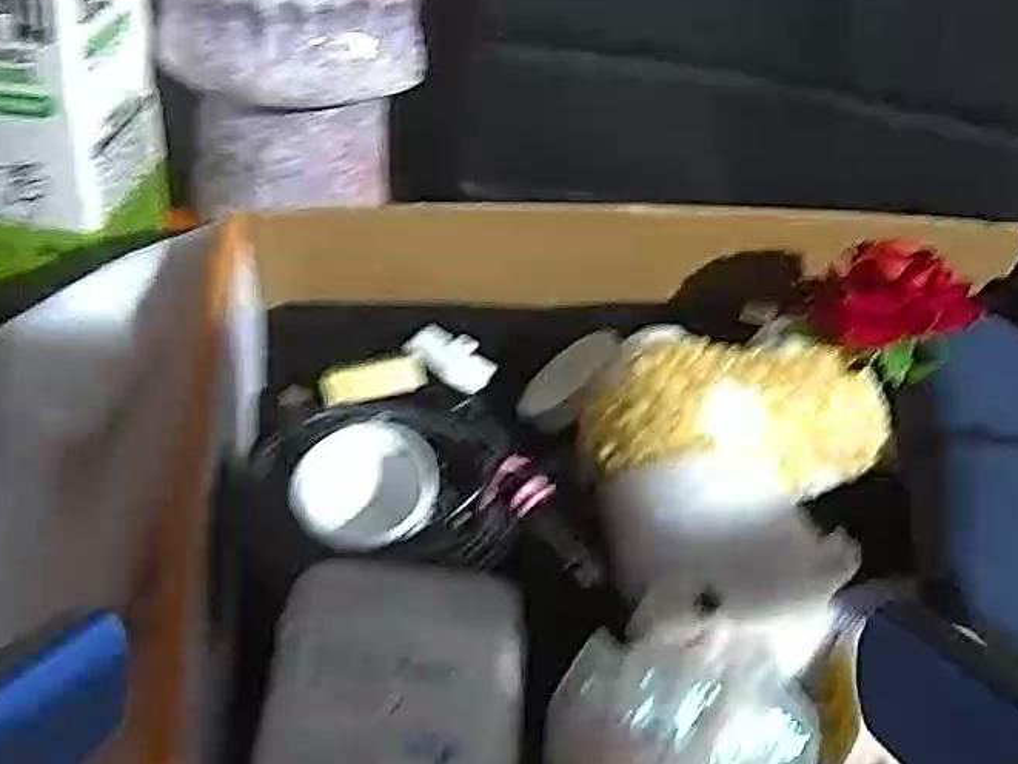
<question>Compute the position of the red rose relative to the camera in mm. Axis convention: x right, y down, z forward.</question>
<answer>(127, -11, 355)</answer>
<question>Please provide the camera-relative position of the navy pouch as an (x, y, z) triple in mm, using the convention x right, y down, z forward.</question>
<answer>(165, 50, 338)</answer>
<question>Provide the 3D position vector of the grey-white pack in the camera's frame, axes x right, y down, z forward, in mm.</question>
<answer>(-25, 92, 267)</answer>
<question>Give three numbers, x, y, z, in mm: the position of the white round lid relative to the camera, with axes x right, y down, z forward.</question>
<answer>(-40, 46, 342)</answer>
